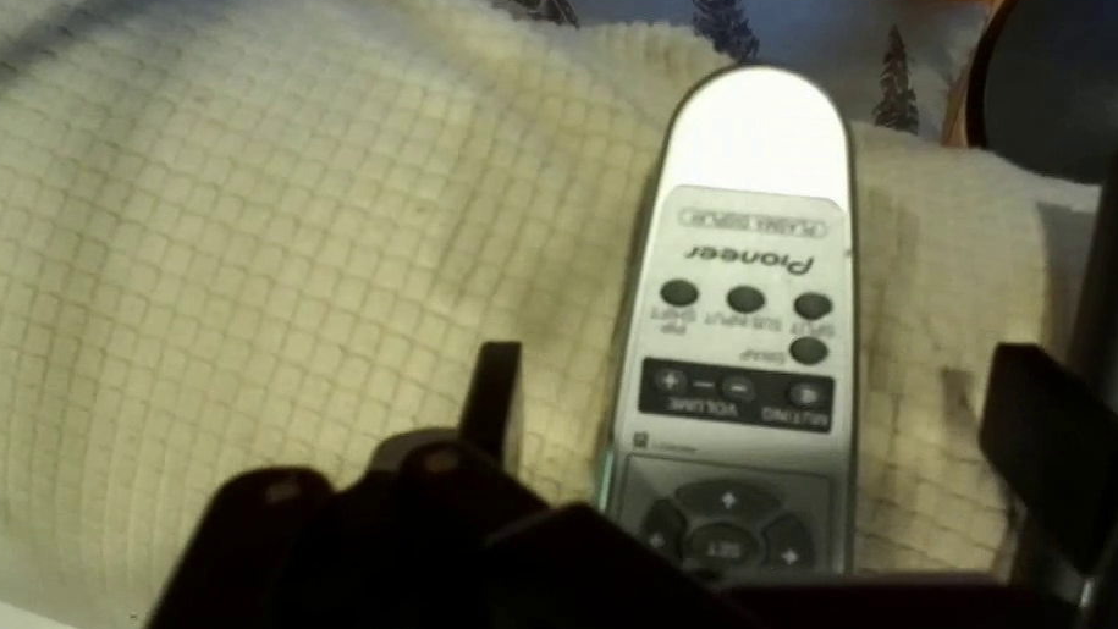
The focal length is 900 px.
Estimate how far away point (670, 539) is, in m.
0.17
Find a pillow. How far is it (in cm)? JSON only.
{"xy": [871, 38], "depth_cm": 84.3}
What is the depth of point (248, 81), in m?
0.22
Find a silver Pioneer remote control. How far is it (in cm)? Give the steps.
Location: (730, 459)
Opposite edges: (621, 320), (855, 320)
Apparent size = 855 - 621 = 234 px
Actual size: about 4.4 cm
Depth = focal length * actual size / apparent size = 900 * 4.4 / 234 = 16.9 cm
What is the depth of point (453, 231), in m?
0.21
